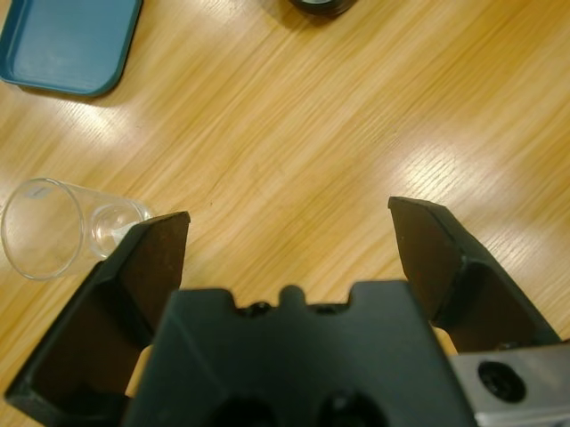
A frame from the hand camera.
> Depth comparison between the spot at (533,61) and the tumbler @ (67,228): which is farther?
the tumbler @ (67,228)
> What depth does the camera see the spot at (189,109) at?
25.7 centimetres
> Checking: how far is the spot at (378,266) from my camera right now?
23.1 centimetres
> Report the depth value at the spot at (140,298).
7.9 centimetres
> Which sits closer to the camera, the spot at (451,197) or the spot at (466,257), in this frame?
the spot at (466,257)
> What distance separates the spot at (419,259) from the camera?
9.7 centimetres
